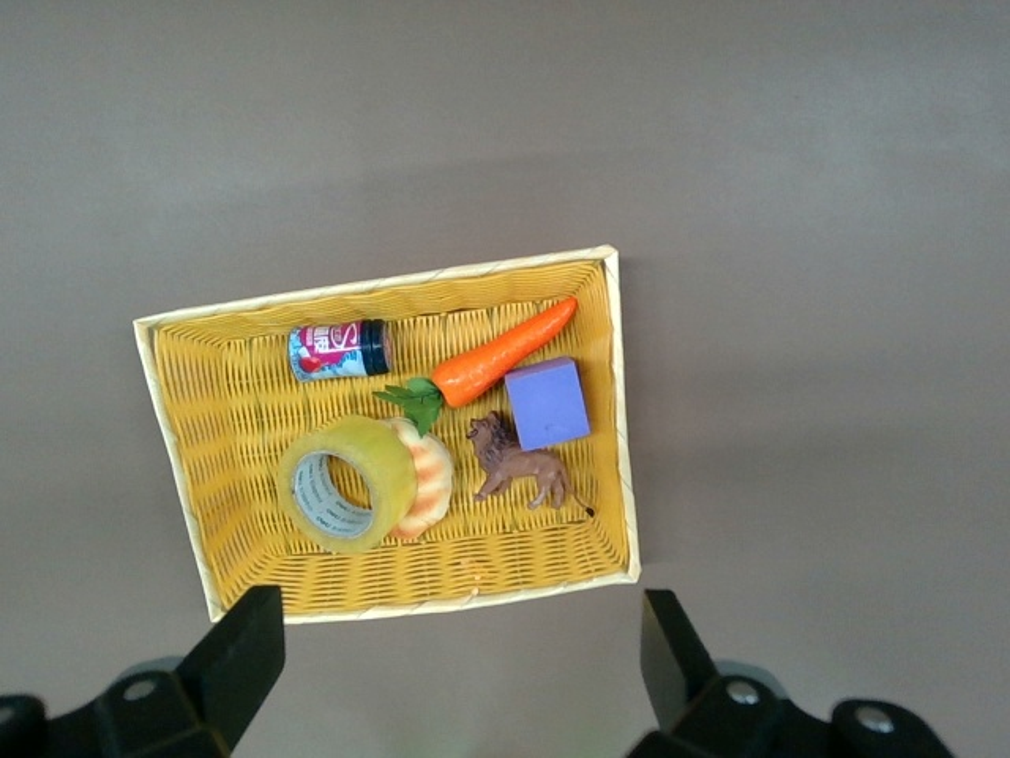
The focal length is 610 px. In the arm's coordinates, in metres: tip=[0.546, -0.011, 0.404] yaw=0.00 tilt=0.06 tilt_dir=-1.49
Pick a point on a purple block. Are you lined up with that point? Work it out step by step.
Purple block: at (545, 390)
Spot straight below the gripper: (489, 374)
Offset right in the image ≈ 0.046 m
Offset up in the image ≈ -0.010 m
Image right, in the arm's axes = (cos(yaw), sin(yaw)) = (cos(0.00), sin(0.00)) = (1.000, 0.000)
Image up, in the arm's axes = (-sin(yaw), cos(yaw)) = (0.000, 1.000)
Move = offset right × image right + offset up × image up = 0.046 × (1.000, 0.000) + (-0.010) × (0.000, 1.000) = (0.046, -0.010) m
Goal = tip + move = (0.546, -0.011) + (0.046, -0.010) = (0.592, -0.021) m
Distance to move = √(0.046² + (-0.010)²) = 0.047 m
Lined up (within 0.02 m)? 0.047 ≥ 0.02, so no
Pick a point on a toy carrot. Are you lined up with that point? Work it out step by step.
Toy carrot: at (467, 375)
Spot straight below the gripper: (489, 374)
Offset right in the image ≈ -0.019 m
Offset up in the image ≈ 0.000 m
Image right, in the arm's axes = (cos(yaw), sin(yaw)) = (cos(0.00), sin(0.00)) = (1.000, 0.000)
Image up, in the arm's axes = (-sin(yaw), cos(yaw)) = (0.000, 1.000)
Move = offset right × image right + offset up × image up = -0.019 × (1.000, 0.000) + 0.000 × (0.000, 1.000) = (-0.019, 0.000) m
Goal = tip + move = (0.546, -0.011) + (-0.019, 0.000) = (0.527, -0.011) m
Distance to move = √((-0.019)² + 0.000²) = 0.019 m
Lined up (within 0.02 m)? 0.019 < 0.02, so yes
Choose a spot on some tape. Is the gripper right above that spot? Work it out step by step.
Tape: at (338, 525)
Spot straight below the gripper: (489, 374)
Offset right in the image ≈ -0.137 m
Offset up in the image ≈ -0.132 m
Image right, in the arm's axes = (cos(yaw), sin(yaw)) = (cos(0.00), sin(0.00)) = (1.000, 0.000)
Image up, in the arm's axes = (-sin(yaw), cos(yaw)) = (0.000, 1.000)
Move = offset right × image right + offset up × image up = -0.137 × (1.000, 0.000) + (-0.132) × (0.000, 1.000) = (-0.137, -0.132) m
Goal = tip + move = (0.546, -0.011) + (-0.137, -0.132) = (0.409, -0.143) m
Distance to move = √((-0.137)² + (-0.132)²) = 0.190 m
Lined up (within 0.02 m)? 0.190 ≥ 0.02, so no
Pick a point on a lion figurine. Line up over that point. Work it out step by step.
Lion figurine: at (499, 454)
Spot straight below the gripper: (489, 374)
Offset right in the image ≈ 0.007 m
Offset up in the image ≈ -0.073 m
Image right, in the arm's axes = (cos(yaw), sin(yaw)) = (cos(0.00), sin(0.00)) = (1.000, 0.000)
Image up, in the arm's axes = (-sin(yaw), cos(yaw)) = (0.000, 1.000)
Move = offset right × image right + offset up × image up = 0.007 × (1.000, 0.000) + (-0.073) × (0.000, 1.000) = (0.007, -0.073) m
Goal = tip + move = (0.546, -0.011) + (0.007, -0.073) = (0.553, -0.084) m
Distance to move = √(0.007² + (-0.073)²) = 0.073 m
Lined up to begin with (within 0.02 m)? 0.073 ≥ 0.02, so no
